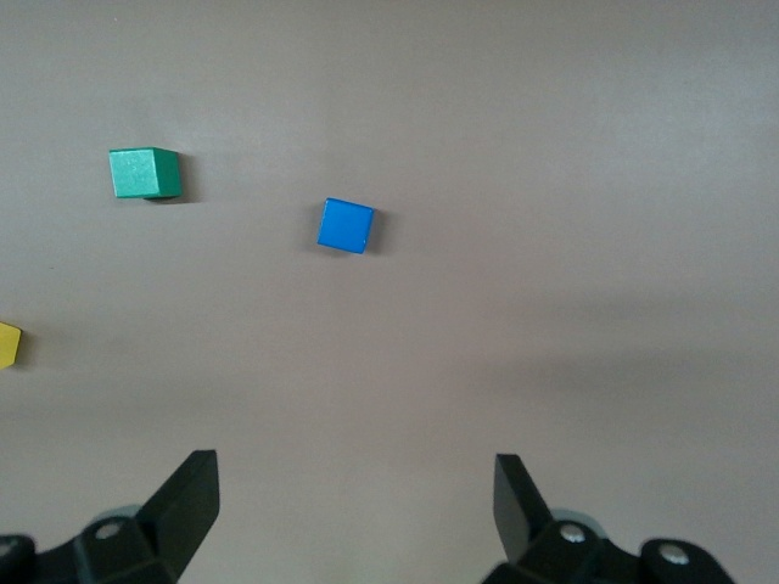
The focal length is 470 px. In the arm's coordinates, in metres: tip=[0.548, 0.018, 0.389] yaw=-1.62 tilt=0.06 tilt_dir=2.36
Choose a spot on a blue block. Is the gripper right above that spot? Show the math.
Blue block: at (345, 230)
Going straight down, the gripper lands at: (394, 291)
Offset right in the picture ≈ -0.046 m
Offset up in the picture ≈ 0.073 m
Picture right, in the arm's axes = (cos(yaw), sin(yaw)) = (cos(-1.62), sin(-1.62)) = (-0.049, -0.999)
Picture up, in the arm's axes = (-sin(yaw), cos(yaw)) = (0.999, -0.049)
Move = offset right * picture right + offset up * picture up = -0.046 * (-0.049, -0.999) + 0.073 * (0.999, -0.049) = (0.075, 0.042) m
Goal = tip + move = (0.548, 0.018) + (0.075, 0.042) = (0.623, 0.060) m
Length of the move = sqrt(0.075^2 + 0.042^2) = 0.086 m
Lined up (within 0.02 m)? 0.086 >= 0.02, so no
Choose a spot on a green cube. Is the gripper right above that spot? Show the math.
Green cube: at (144, 173)
Going straight down, the gripper lands at: (394, 291)
Offset right in the picture ≈ -0.257 m
Offset up in the picture ≈ 0.135 m
Picture right, in the arm's axes = (cos(yaw), sin(yaw)) = (cos(-1.62), sin(-1.62)) = (-0.049, -0.999)
Picture up, in the arm's axes = (-sin(yaw), cos(yaw)) = (0.999, -0.049)
Move = offset right * picture right + offset up * picture up = -0.257 * (-0.049, -0.999) + 0.135 * (0.999, -0.049) = (0.147, 0.250) m
Goal = tip + move = (0.548, 0.018) + (0.147, 0.250) = (0.695, 0.268) m
Length of the move = sqrt(0.147^2 + 0.250^2) = 0.290 m
Lined up (within 0.02 m)? 0.290 >= 0.02, so no
